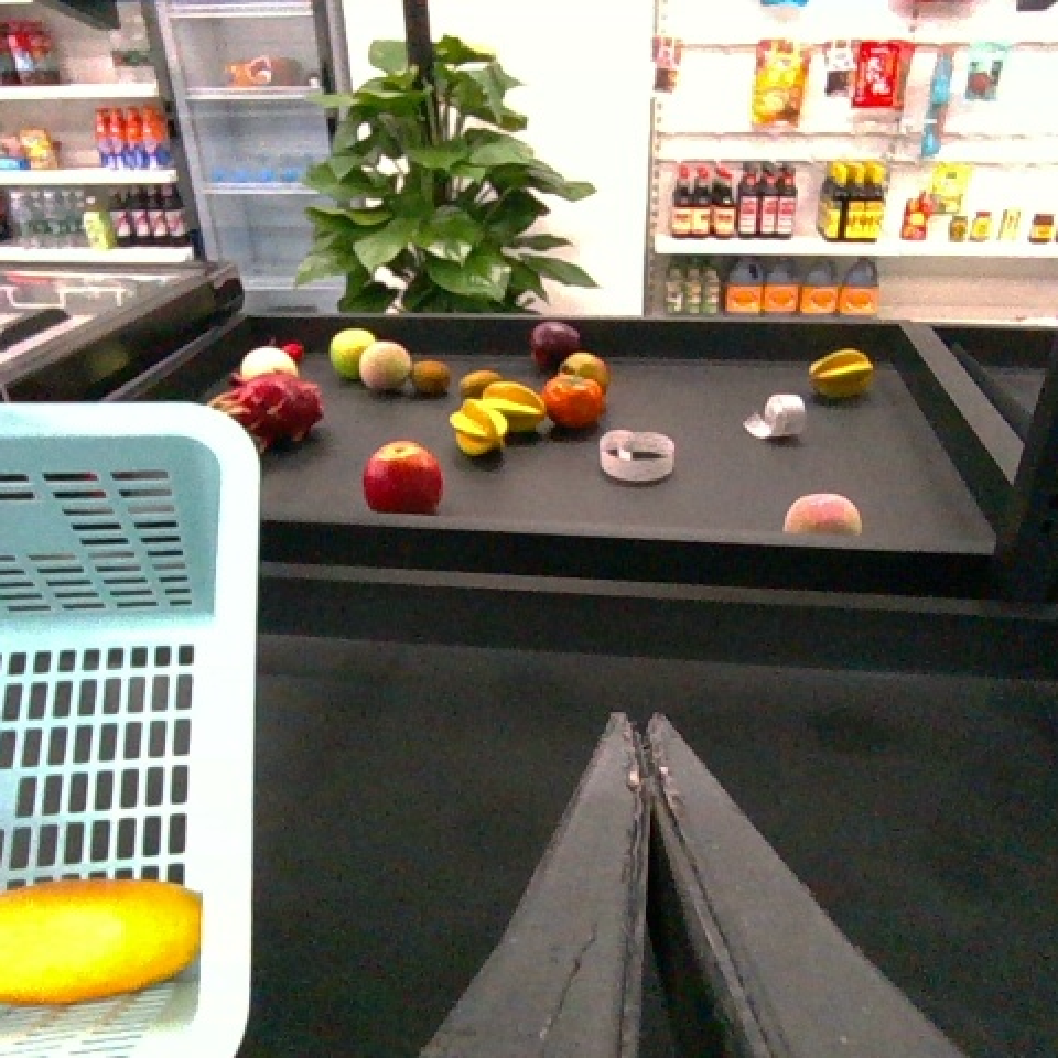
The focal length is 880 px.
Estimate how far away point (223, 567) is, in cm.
36.8
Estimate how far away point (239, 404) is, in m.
1.181
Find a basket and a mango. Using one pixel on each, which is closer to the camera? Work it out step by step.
Basket: at (40, 664), depth ≈ 52.6 cm
Mango: at (71, 942), depth ≈ 40.1 cm
Comparison: 40.1 < 52.6
Closer to the camera: mango
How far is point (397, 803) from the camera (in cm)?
65.9
